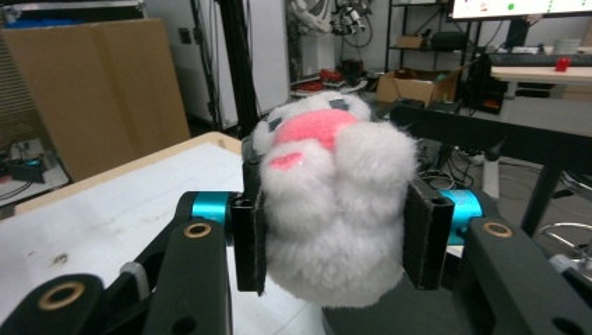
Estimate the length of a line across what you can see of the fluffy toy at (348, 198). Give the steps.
Physical size ≈ 3.9 cm
Endpoints: (264, 198), (405, 198)
Size in the image = 405 - 264 = 141 px
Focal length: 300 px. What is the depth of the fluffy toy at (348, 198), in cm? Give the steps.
Distance from the camera = focal length × physical size / size in the image = 300 × 3.9 / 141 = 8.3 cm
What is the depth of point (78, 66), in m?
1.575
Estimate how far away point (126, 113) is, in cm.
179.0
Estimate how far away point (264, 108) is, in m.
2.539
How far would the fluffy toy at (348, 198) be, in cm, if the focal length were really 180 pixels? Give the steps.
Distance from the camera = focal length × physical size / size in the image = 180 × 3.9 / 141 = 5.0 cm
